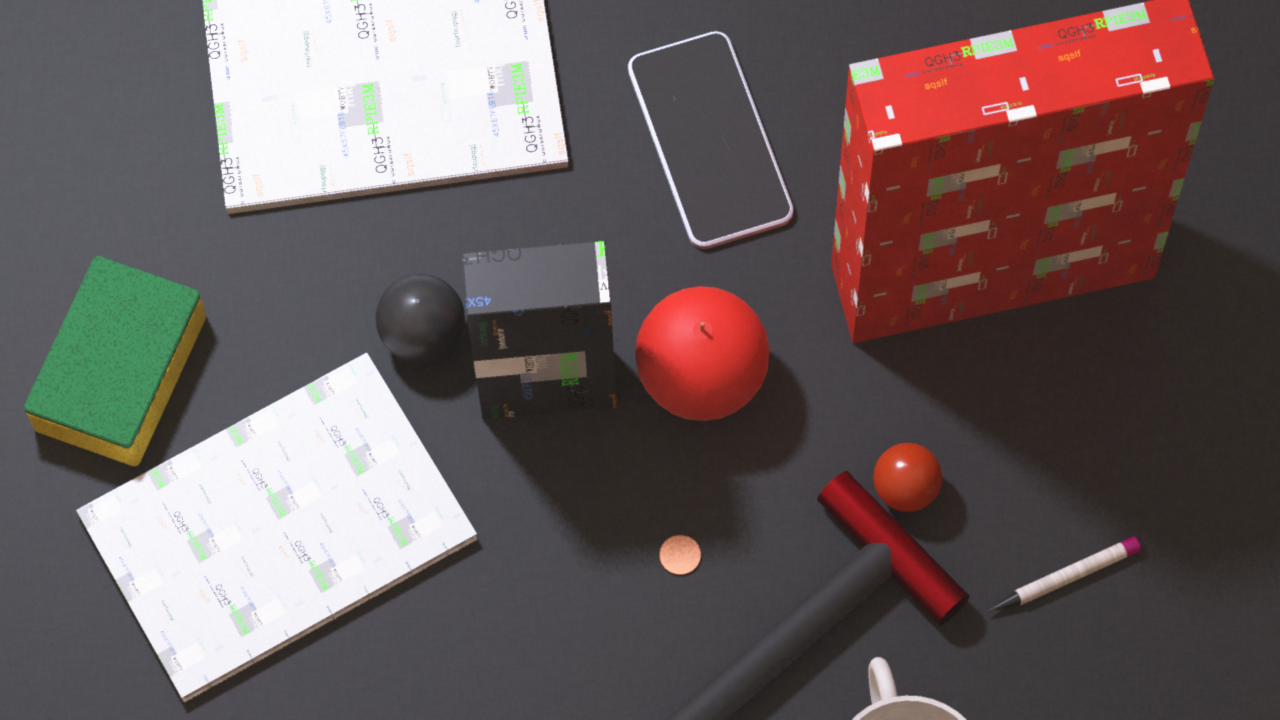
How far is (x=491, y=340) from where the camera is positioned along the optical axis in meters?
2.164

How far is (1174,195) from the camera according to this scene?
2.195 m

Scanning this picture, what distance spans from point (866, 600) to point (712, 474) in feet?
0.416

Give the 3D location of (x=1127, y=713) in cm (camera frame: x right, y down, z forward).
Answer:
(29.9, 21.7, 220.6)

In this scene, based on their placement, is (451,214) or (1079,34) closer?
(1079,34)

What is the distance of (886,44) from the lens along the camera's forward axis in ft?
7.811

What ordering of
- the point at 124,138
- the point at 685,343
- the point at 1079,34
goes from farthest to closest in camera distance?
the point at 124,138 > the point at 685,343 > the point at 1079,34

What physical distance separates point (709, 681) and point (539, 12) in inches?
18.79

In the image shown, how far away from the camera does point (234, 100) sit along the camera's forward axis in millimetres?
2360

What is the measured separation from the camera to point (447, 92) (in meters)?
2.361

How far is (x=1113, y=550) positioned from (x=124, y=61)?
2.380ft

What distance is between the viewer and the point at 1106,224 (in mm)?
2213

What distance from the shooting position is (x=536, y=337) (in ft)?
7.108

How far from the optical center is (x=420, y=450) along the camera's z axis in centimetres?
226.5

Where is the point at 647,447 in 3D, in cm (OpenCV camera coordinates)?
(0.5, 5.5, 227.6)

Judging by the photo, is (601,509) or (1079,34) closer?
(1079,34)

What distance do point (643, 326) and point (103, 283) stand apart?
0.345 m
